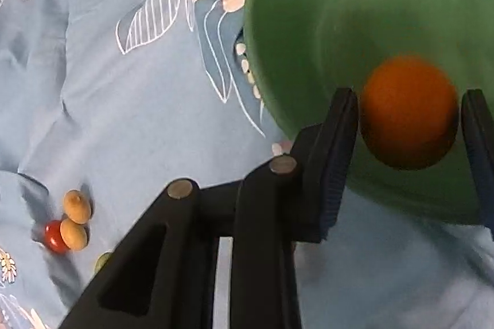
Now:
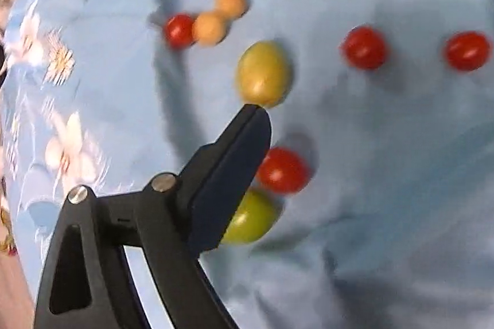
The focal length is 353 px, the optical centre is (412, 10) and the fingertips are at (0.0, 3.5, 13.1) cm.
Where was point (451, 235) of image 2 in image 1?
out of view
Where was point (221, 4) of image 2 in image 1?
[68, 213]
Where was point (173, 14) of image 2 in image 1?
[47, 222]
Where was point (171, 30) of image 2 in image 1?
[50, 241]
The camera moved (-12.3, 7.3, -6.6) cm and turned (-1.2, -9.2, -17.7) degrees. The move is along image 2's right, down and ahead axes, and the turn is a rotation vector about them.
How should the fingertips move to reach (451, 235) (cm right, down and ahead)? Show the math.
Same point in image 1: out of view, so can't triangulate
Depth by eye ≈ 14.5 cm
Right of the camera ≈ 1.9 cm
Down from the camera ≈ 10.9 cm
Offset = (right, down, depth) - fingertips = (1.9, 10.9, 14.5) - (0.0, 3.5, 13.1) = (1.9, 7.4, 1.4) cm
Between the fingers? no
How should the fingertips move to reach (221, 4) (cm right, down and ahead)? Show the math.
Same point in image 1: (68, 213)
Lens distortion: too large to triangulate
Depth by eye ≈ 24.3 cm
Right of the camera ≈ -14.7 cm
Down from the camera ≈ -0.5 cm
Offset = (right, down, depth) - fingertips = (-14.7, -0.5, 24.3) - (0.0, 3.5, 13.1) = (-14.7, -4.0, 11.2) cm
Between the fingers? no
